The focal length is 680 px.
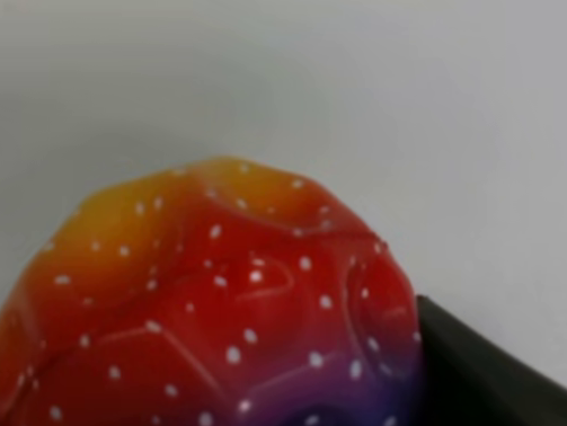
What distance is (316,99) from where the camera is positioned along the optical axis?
0.143m

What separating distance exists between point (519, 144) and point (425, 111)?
2.0 centimetres

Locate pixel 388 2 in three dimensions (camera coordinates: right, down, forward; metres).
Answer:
(0.022, -0.045, 0.147)

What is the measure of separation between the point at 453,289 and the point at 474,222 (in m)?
0.014

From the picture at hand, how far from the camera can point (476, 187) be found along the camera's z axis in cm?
14.0

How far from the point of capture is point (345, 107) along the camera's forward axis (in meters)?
0.143

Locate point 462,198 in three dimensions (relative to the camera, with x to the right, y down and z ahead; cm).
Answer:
(3.6, -0.3, 14.0)

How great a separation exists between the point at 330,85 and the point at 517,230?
48 mm

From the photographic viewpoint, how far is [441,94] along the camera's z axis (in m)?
0.144

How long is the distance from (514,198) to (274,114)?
0.052 m

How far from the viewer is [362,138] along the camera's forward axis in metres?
0.142

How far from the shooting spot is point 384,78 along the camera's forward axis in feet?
0.472

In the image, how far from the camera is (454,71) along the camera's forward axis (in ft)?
0.473

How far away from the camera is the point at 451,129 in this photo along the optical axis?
0.142 m

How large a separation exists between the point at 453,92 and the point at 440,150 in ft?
0.042

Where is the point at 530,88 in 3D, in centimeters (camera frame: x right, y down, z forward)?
(5.1, -2.6, 14.4)

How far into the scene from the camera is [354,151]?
0.141 metres
